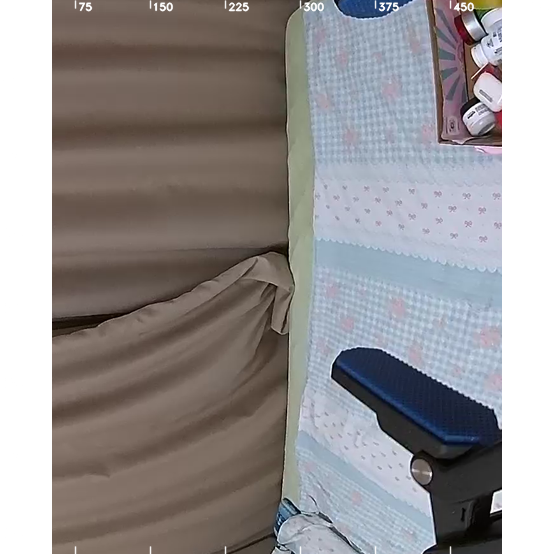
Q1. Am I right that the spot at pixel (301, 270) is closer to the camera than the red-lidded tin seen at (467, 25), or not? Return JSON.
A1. {"result": false}

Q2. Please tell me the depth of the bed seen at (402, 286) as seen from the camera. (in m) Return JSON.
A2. {"result_m": 0.746}

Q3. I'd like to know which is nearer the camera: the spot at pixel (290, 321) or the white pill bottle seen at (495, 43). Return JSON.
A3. {"result": "white pill bottle seen at (495, 43)"}

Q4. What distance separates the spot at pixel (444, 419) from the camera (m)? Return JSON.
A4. {"result_m": 0.080}

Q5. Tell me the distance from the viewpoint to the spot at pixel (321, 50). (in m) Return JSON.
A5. {"result_m": 0.768}

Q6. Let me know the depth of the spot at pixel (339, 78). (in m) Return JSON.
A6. {"result_m": 0.756}

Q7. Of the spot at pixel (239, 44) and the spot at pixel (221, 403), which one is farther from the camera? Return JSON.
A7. {"result": "spot at pixel (221, 403)"}

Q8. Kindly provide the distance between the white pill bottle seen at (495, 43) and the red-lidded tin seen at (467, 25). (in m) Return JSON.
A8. {"result_m": 0.055}

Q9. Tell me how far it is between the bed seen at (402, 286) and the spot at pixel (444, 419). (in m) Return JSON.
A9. {"result_m": 0.698}

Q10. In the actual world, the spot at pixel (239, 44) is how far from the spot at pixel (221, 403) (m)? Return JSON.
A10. {"result_m": 1.011}

